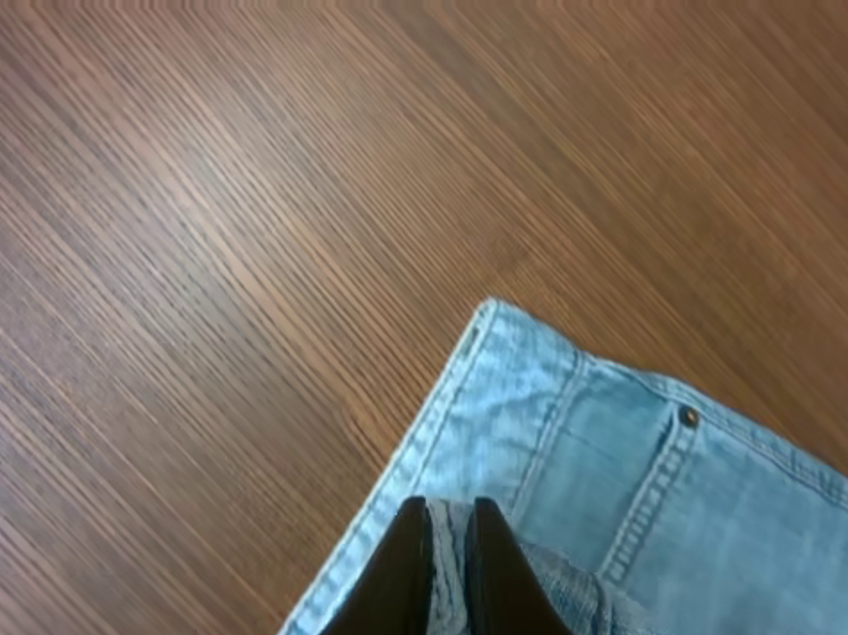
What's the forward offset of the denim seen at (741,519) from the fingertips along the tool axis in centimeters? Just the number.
11

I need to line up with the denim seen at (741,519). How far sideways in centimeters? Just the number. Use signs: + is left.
-12

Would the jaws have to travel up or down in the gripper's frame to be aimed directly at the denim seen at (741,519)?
down

